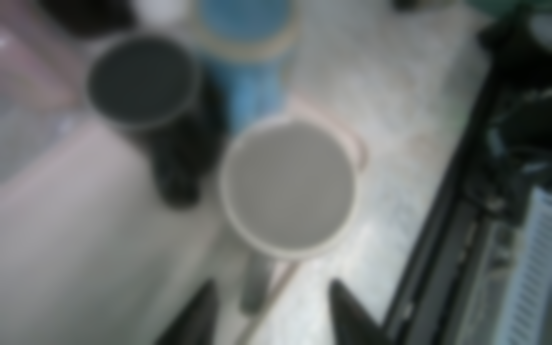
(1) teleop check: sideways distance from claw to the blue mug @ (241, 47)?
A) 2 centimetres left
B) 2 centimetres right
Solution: A
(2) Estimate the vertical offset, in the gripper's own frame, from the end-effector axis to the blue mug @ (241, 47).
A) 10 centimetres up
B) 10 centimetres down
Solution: A
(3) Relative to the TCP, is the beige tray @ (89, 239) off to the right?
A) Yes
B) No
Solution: B
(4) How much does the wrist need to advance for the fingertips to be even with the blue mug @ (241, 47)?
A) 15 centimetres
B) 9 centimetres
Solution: B
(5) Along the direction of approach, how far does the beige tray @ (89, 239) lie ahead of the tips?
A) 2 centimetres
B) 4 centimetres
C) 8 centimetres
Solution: C
